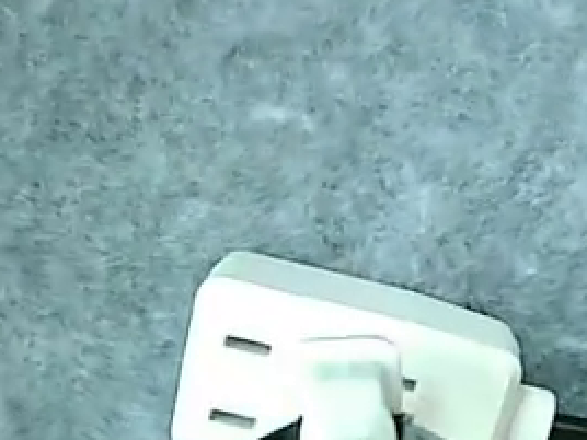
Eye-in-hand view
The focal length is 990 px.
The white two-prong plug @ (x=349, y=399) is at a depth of 5.1 in.
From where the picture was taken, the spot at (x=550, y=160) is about 5.8 in away.
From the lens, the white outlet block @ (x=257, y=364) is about 5.8 in away.
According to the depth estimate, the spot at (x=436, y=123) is 5.9 in from the camera.
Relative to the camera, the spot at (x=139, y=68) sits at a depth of 6.1 in.
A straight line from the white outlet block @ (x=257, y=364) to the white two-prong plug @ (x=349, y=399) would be 0.9 in long.
